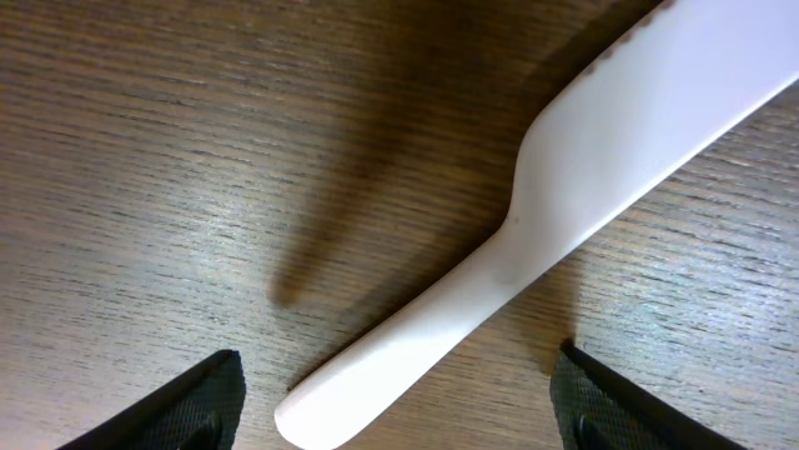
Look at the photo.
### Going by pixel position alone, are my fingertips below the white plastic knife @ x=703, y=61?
yes

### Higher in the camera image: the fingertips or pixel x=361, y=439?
the fingertips

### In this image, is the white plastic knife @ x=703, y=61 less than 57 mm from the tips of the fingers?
no

